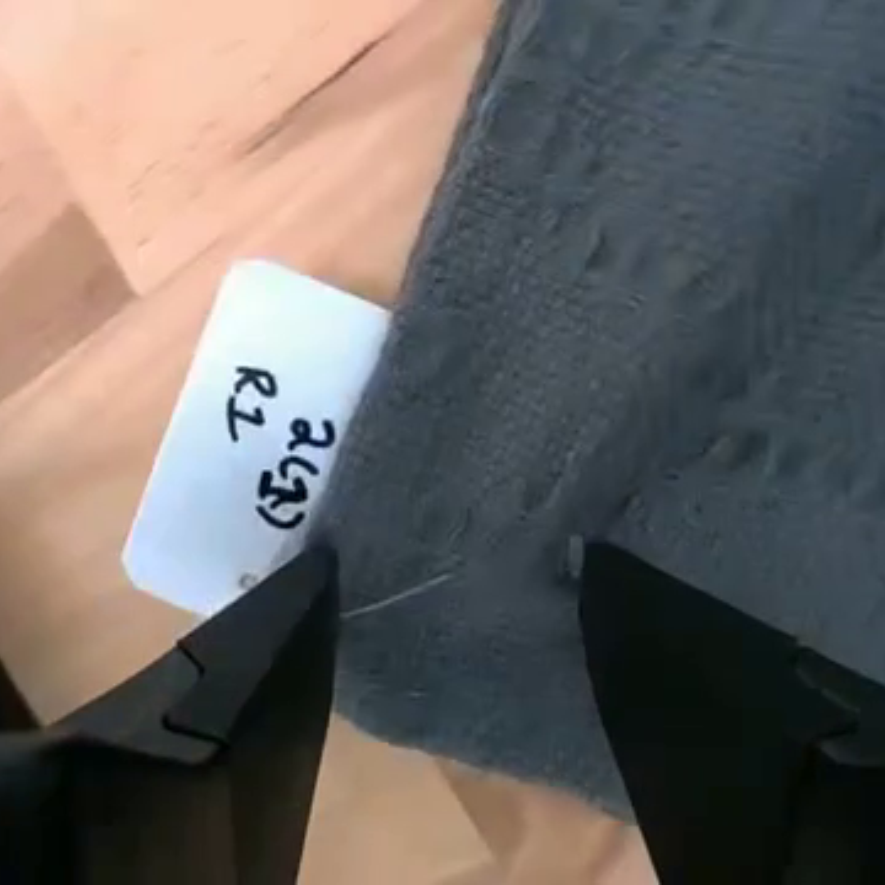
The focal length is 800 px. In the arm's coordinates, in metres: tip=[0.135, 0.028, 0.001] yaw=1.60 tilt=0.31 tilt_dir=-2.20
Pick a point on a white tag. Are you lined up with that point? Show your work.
White tag: at (247, 443)
Going straight down, the gripper lands at: (473, 579)
Gap right in the picture ≈ -0.037 m
Gap up in the picture ≈ 0.018 m
Picture right, in the arm's axes = (cos(yaw), sin(yaw)) = (cos(1.60), sin(1.60)) = (-0.029, 1.000)
Picture up, in the arm's axes = (-sin(yaw), cos(yaw)) = (-1.000, -0.029)
Move = gap right × picture right + gap up × picture up = -0.037 × (-0.029, 1.000) + 0.018 × (-1.000, -0.029) = (-0.017, -0.038) m
New position = tip + move = (0.135, 0.028) + (-0.017, -0.038) = (0.118, -0.010) m
Length of the move = √((-0.017)² + (-0.038)²) = 0.042 m
Lined up (within 0.02 m)? 0.042 ≥ 0.02, so no
